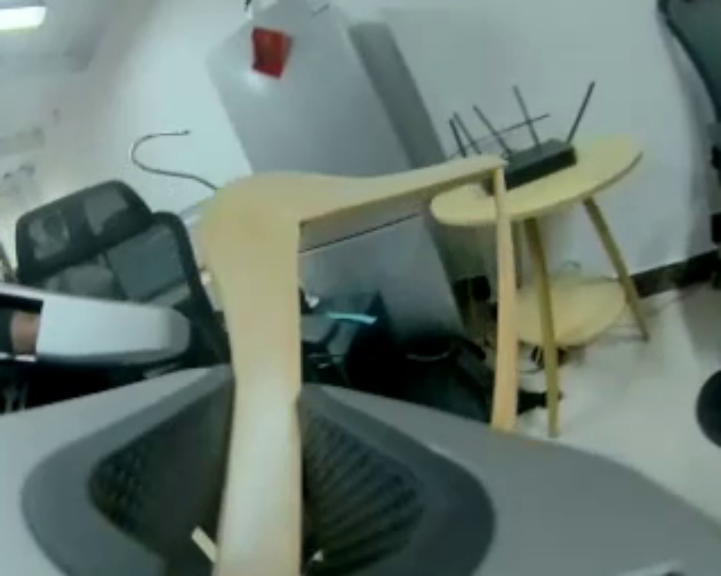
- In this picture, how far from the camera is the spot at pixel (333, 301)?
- 1.31 m
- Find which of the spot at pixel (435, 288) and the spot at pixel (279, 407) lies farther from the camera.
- the spot at pixel (435, 288)
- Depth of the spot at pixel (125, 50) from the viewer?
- 1.76 m
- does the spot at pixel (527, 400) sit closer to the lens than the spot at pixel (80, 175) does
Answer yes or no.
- yes
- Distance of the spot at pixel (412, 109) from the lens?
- 1.23 m
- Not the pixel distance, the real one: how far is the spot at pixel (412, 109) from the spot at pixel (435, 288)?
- 0.68 m
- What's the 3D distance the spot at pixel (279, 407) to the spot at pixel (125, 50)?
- 3.00 m
